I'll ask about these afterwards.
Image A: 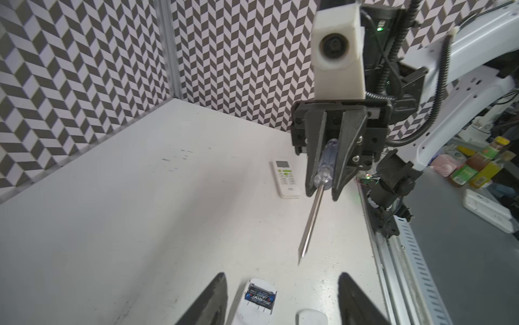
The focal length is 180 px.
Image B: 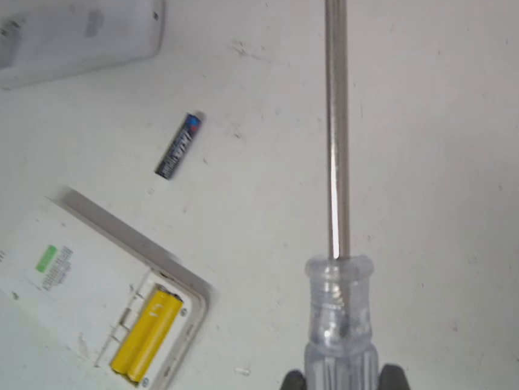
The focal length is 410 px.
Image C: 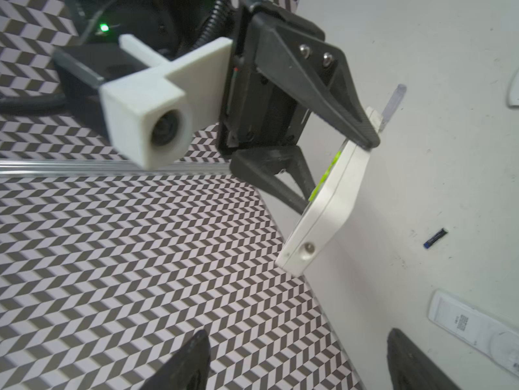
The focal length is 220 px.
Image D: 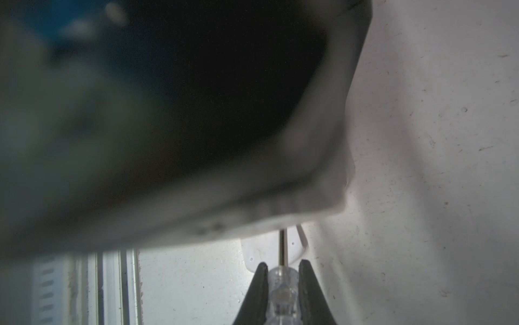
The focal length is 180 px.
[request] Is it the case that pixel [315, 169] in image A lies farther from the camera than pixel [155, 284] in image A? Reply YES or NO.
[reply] NO
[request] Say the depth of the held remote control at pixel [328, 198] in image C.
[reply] about 10.1 centimetres
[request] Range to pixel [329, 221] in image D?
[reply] about 14.3 centimetres
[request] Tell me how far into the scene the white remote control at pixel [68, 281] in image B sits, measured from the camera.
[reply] about 26.7 centimetres
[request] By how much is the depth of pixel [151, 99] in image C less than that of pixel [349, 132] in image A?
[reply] 5.7 centimetres
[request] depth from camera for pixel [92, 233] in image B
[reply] about 27.2 centimetres
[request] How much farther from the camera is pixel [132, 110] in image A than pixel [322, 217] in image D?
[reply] 40.6 centimetres
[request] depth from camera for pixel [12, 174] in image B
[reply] about 32.4 centimetres
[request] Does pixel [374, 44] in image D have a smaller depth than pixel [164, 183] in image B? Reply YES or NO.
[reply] YES
